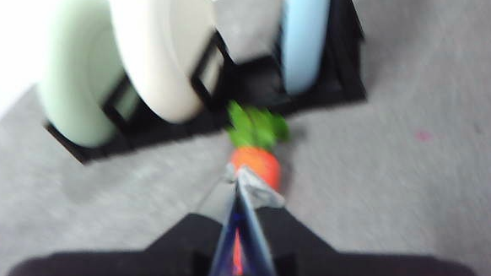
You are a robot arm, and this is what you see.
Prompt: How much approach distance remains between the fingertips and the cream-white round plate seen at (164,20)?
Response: 10.5 in.

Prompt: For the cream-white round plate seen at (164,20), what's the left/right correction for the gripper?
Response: Looks like 2.8 in left.

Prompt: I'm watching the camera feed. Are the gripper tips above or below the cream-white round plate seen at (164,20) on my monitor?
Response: In the image, the gripper tips are below the cream-white round plate seen at (164,20).

